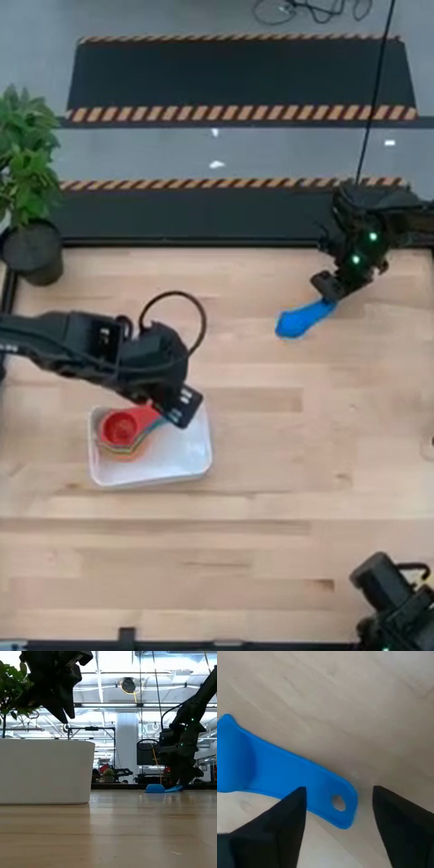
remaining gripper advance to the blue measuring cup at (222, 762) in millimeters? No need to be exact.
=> Looks like 18 millimeters.
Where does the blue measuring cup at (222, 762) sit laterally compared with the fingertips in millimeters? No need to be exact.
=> 71 millimeters to the left, more or less.
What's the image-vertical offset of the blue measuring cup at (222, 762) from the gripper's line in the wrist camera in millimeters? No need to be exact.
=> It's 12 millimeters up.
